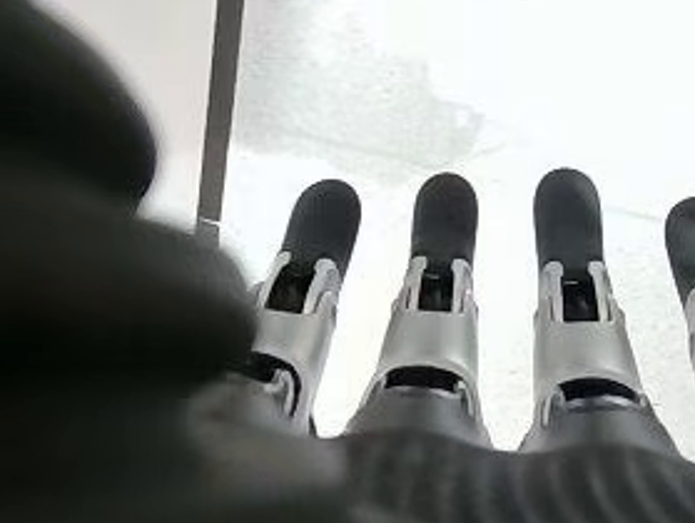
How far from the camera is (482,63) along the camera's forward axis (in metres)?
0.496

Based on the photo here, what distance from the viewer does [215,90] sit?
512mm

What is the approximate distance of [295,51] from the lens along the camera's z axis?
20.73 inches

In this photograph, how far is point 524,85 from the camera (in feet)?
1.620

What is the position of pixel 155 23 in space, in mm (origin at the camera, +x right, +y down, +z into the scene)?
(-103, -130, 415)

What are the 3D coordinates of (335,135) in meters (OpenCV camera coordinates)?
(-0.008, -0.092, 0.541)

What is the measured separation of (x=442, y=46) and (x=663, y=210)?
0.194 metres

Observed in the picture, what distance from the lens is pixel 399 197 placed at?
0.548 metres

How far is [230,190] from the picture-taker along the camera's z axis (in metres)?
0.578

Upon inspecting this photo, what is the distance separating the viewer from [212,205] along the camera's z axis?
55.9cm

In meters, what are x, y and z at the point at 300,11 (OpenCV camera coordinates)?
(-0.032, -0.175, 0.515)

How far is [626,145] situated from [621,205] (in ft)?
0.143

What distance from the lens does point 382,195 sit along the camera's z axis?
550mm

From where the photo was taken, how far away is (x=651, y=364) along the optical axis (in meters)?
0.542
